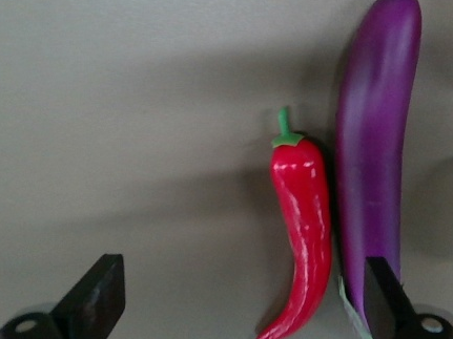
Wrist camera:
If a gripper meant to grasp the leftmost of the red chili located at [303, 231] or the purple eggplant located at [373, 148] in the image slipped onto the other one, which did it end up grasping? -> the purple eggplant
If the purple eggplant located at [373, 148] is dragged toward the red chili located at [303, 231], which side of the purple eggplant located at [373, 148] trails, left or right? -> right
